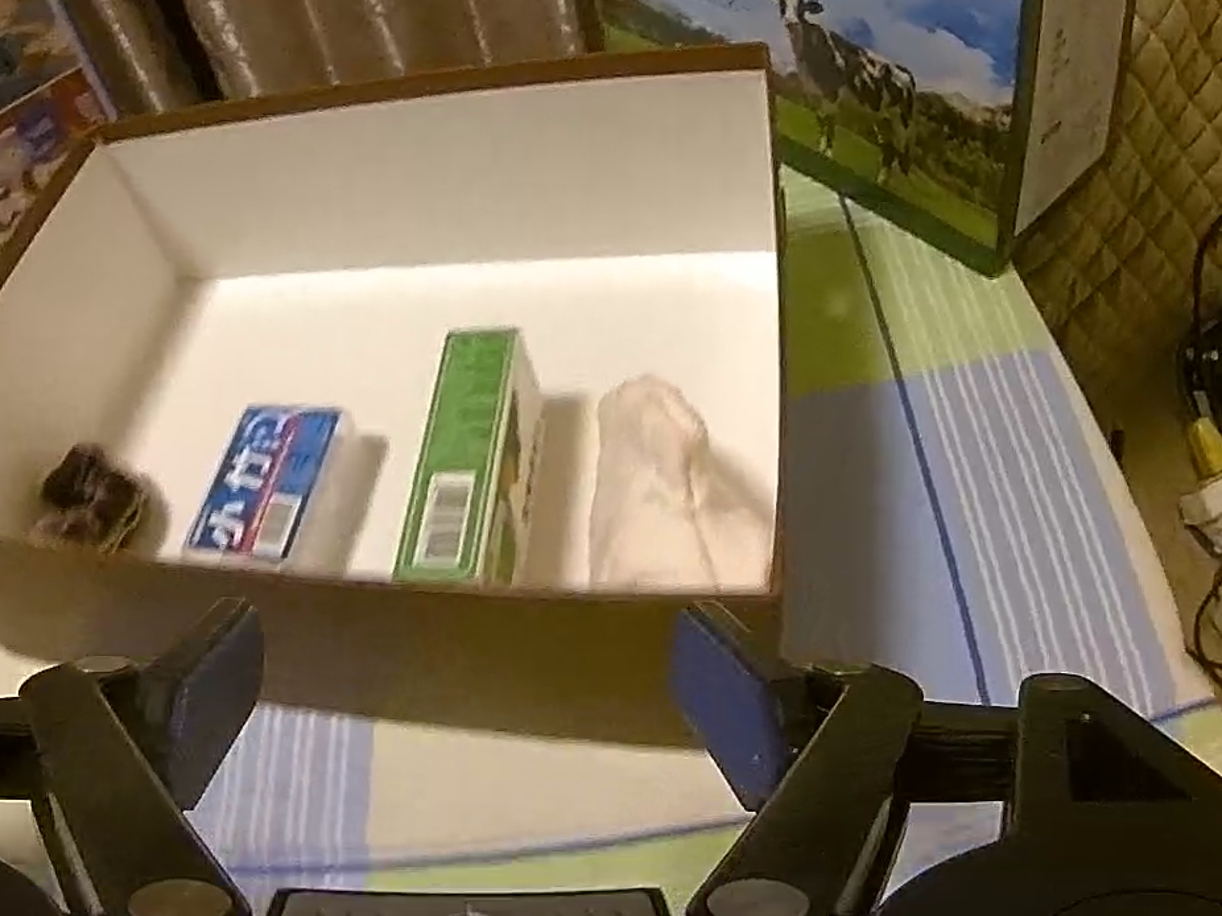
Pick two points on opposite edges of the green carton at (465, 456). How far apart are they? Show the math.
Real span: about 4.5 cm
Edge pixels: (421, 448), (533, 470)
Span in the image = sqrt((533 - 421)^2 + (470 - 448)^2) = 114 px
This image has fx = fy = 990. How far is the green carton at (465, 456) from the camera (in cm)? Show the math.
Distance = focal length * real span / span in the image = 990 * 4.5 / 114 = 39.1 cm
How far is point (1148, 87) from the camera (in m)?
0.50
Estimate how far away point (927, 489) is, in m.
0.36
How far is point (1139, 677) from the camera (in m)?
0.28
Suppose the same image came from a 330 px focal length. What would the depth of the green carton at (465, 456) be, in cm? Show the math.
Distance = focal length * real span / span in the image = 330 * 4.5 / 114 = 13.0 cm
